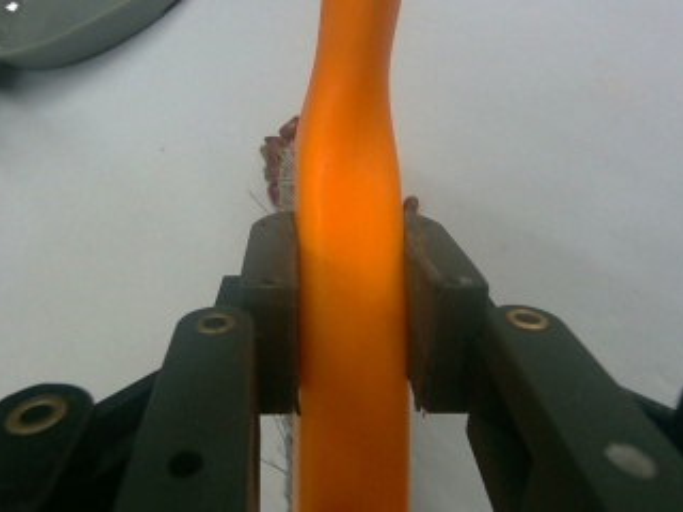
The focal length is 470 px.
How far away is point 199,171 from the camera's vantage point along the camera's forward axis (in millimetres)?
254

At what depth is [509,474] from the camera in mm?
67

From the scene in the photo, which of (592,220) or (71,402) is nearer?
(71,402)

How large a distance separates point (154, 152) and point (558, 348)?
0.256 m

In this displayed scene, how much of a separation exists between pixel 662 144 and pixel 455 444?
15.6cm

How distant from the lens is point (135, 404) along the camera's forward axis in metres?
0.065

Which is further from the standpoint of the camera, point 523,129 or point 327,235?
point 523,129

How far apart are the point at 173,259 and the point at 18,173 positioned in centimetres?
14.6

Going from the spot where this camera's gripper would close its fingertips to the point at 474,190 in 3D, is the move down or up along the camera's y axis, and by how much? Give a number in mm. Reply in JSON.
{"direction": "up", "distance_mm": 36}

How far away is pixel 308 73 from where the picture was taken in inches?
10.68

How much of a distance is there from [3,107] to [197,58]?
15.5cm

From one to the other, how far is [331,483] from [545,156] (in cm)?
18.7

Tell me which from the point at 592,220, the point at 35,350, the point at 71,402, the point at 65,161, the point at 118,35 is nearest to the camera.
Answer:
the point at 71,402

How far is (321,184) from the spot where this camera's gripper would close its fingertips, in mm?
41

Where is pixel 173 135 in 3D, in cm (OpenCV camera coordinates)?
(-10.1, -7.2, 27.2)

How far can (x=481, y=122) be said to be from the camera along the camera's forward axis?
0.761 feet

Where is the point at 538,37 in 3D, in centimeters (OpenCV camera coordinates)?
(10.3, -11.5, 24.9)

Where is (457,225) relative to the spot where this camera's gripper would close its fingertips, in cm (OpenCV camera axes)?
(5.0, -2.0, 9.7)

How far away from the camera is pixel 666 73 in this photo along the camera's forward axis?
22.4 cm

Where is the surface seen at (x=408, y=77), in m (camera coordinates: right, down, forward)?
(0.036, -0.097, 0.254)

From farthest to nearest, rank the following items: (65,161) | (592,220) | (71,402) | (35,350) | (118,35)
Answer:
(118,35), (65,161), (35,350), (592,220), (71,402)

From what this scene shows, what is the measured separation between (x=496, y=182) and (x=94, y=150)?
0.236 metres

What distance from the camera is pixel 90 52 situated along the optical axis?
1.033ft

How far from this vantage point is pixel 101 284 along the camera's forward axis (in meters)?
0.233

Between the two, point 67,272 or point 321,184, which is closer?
point 321,184

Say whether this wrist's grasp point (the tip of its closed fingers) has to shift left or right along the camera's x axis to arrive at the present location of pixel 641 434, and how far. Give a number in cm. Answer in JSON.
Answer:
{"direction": "right", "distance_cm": 3.2}

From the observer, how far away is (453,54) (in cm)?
25.5
